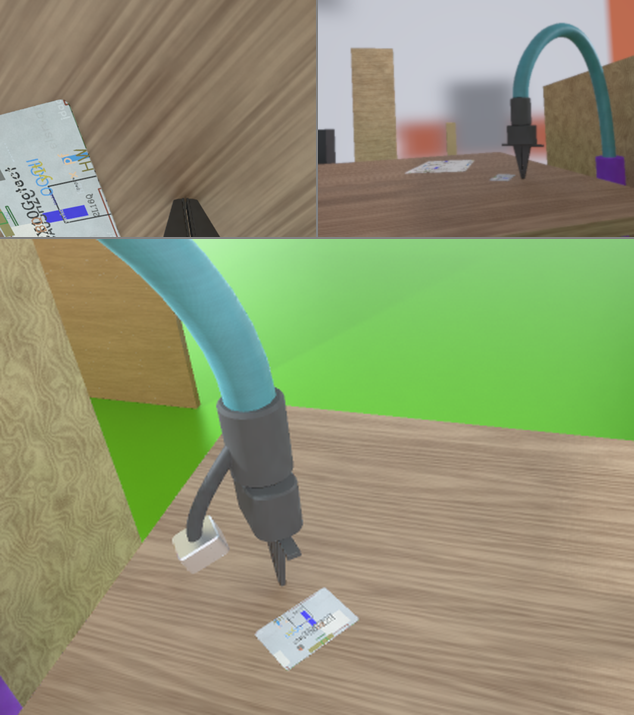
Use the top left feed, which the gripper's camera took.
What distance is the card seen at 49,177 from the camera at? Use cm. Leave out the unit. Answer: 9.6
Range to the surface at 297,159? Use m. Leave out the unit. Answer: 0.090
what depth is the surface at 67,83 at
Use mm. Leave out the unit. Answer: 84
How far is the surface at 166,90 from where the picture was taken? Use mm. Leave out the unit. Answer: 84
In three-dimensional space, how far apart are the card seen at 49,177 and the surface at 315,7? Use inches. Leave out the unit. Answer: 4.6
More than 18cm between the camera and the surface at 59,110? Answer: nope
